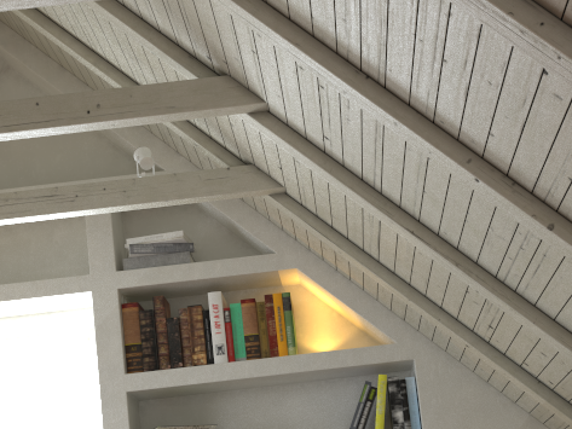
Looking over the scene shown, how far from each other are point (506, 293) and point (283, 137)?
710 millimetres

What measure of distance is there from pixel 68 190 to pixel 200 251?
0.80m

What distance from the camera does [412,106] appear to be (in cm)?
223

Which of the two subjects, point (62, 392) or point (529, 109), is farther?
point (62, 392)

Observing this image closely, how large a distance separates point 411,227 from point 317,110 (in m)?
0.39

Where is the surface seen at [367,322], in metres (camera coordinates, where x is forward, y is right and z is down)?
(3.83, 0.29, 0.38)

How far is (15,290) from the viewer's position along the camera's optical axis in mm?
3948

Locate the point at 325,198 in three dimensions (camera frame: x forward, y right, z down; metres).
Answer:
(3.21, 0.12, -0.04)

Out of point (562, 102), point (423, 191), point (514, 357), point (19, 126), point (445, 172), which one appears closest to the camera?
point (562, 102)

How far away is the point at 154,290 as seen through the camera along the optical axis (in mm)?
3992

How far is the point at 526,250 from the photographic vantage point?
95.4 inches

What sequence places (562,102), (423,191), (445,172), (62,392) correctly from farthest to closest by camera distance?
(62,392), (423,191), (445,172), (562,102)

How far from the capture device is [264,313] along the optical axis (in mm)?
3891

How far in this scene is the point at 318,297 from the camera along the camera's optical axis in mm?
4064

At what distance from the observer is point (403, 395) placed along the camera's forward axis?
3.74 meters

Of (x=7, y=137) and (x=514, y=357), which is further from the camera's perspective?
(x=514, y=357)

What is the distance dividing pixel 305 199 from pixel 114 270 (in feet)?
3.01

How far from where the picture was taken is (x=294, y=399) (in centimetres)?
394

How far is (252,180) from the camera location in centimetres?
345

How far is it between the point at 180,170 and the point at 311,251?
1.88ft

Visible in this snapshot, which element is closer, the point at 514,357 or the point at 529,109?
the point at 529,109

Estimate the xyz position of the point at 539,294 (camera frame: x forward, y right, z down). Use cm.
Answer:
(259, 62, 19)

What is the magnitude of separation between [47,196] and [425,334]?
4.43ft
